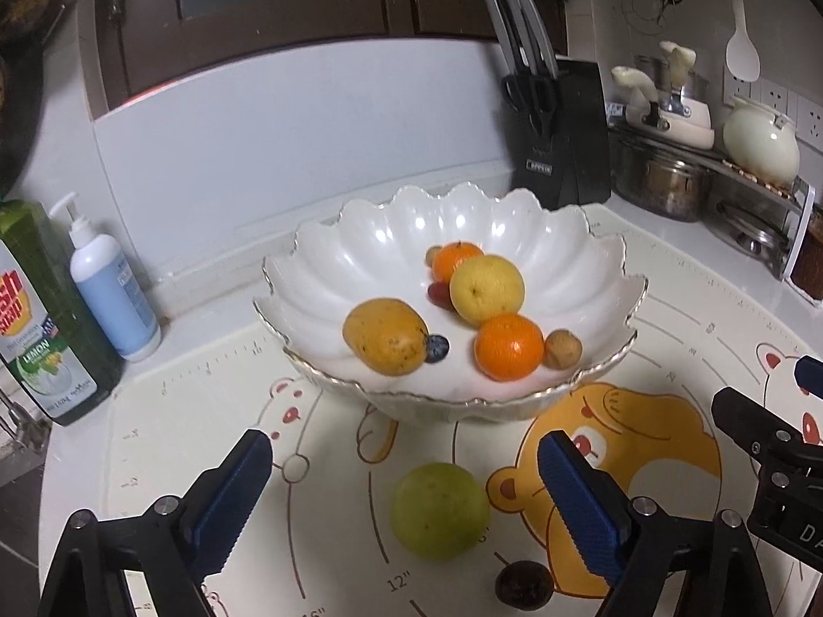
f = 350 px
If you set the dark fruit located at (523, 584) next to the green fruit located at (440, 511) on a table, which would be smaller? -> The dark fruit
Which side of the image would the mango move toward on its way to the white bowl located at (579, 245), the left or the right? -> Right
How must the dark fruit located at (523, 584) translate in the camera frame (left/right, up/down, forward/back) to arrive where the mango located at (385, 336) is? -> Left by 64 mm / up by 109 mm / forward by 99 mm
Would you say the mango is narrower than 100 mm? Yes or no? -> Yes
Against the mango, is the green fruit located at (440, 511) down or up in the picture? -> Down
